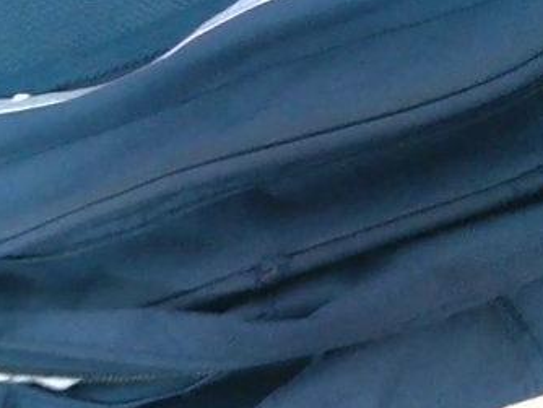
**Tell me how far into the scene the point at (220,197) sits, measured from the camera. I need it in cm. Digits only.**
17.1

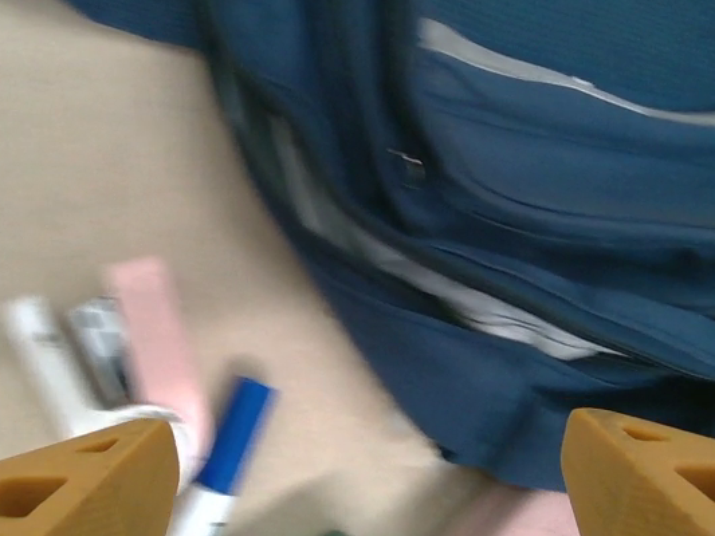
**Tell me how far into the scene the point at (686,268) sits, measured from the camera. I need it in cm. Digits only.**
18.5

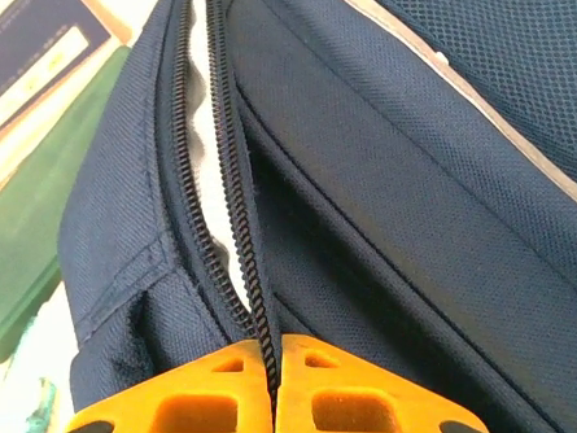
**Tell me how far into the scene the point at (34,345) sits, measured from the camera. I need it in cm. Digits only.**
29.0

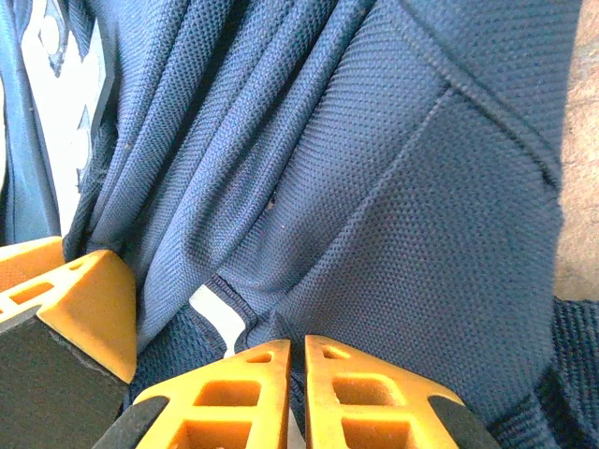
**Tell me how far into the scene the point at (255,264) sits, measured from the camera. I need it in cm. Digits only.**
9.5

